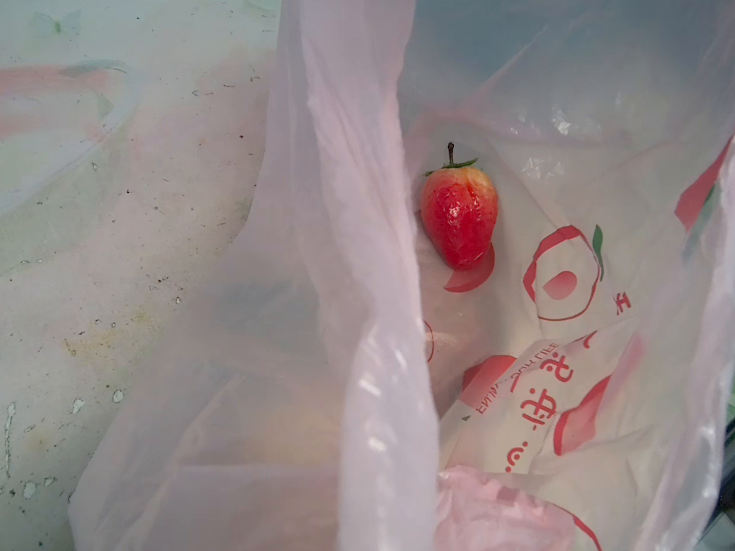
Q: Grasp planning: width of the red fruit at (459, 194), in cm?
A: I'd estimate 5.6 cm.
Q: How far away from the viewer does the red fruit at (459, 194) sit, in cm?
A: 26.6 cm.
